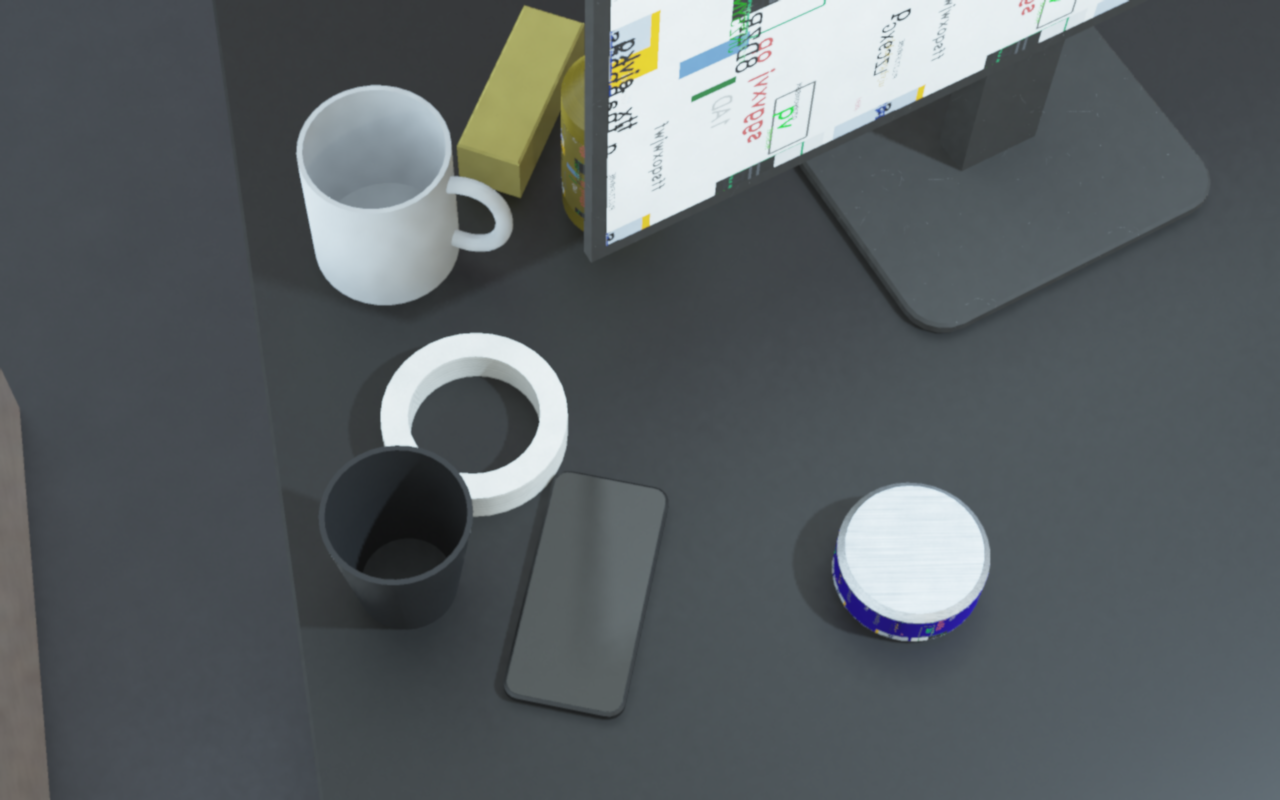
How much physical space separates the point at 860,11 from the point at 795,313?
253mm

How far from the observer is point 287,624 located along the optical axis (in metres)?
2.01

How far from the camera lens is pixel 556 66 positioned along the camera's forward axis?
1.39 meters

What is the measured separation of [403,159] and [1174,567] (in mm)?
513

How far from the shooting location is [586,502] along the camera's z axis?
1.29m

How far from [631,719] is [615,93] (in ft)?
1.16

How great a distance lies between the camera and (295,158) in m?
1.40

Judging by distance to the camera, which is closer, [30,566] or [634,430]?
[634,430]

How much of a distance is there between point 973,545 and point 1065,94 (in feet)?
1.10

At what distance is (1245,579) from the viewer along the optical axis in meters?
1.28

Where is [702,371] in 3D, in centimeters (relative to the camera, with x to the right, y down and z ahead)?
(3.7, -1.7, 133.8)

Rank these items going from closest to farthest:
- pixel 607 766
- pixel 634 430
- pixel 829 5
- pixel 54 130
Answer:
pixel 829 5 → pixel 607 766 → pixel 634 430 → pixel 54 130

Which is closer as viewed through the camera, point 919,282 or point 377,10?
point 919,282

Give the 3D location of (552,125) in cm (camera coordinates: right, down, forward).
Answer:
(-5.5, -17.1, 141.2)

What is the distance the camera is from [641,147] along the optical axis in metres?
1.15

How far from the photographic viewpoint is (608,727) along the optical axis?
1.23 metres

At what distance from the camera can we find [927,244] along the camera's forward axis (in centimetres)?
137.1

